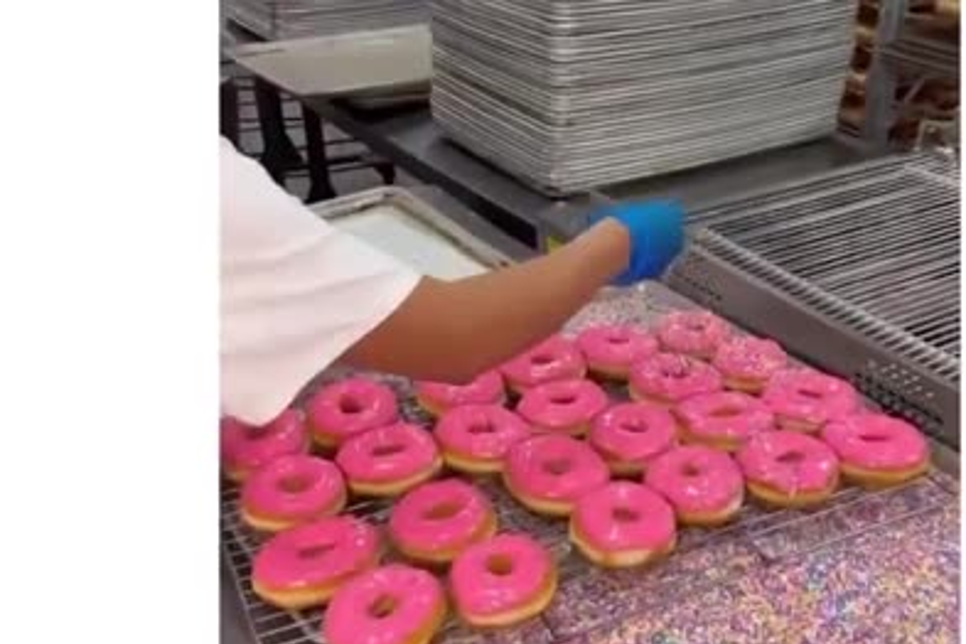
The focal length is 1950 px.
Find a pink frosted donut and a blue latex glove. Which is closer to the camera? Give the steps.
Pink frosted donut: at (313, 561), depth ≈ 147.8 cm
Blue latex glove: at (647, 237), depth ≈ 187.8 cm
Compare the depths: 147.8 < 187.8
Answer: pink frosted donut
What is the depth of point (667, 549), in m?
1.51
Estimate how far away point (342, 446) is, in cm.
165.0
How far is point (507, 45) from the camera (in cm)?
214.3
